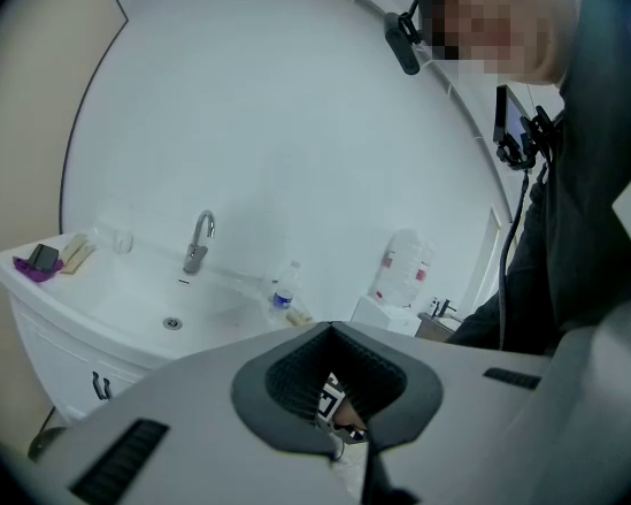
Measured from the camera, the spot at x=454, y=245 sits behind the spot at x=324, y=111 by 27.3 inches.
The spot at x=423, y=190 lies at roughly 40.7 inches from the camera.
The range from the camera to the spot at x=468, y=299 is 83.1 inches.
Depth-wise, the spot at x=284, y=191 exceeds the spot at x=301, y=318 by 4.2 inches.
